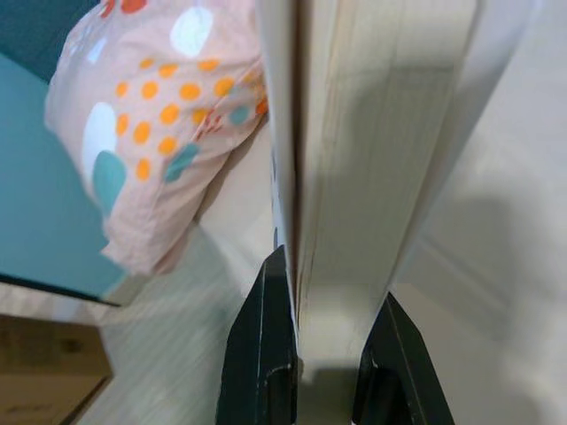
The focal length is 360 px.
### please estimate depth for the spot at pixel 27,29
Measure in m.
0.507

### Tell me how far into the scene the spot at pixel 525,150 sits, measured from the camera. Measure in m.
0.189

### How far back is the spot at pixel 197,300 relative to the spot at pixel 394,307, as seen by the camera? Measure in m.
0.798

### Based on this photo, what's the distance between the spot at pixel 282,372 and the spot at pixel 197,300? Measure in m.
0.860

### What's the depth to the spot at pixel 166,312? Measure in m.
0.904

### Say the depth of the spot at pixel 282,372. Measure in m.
0.062

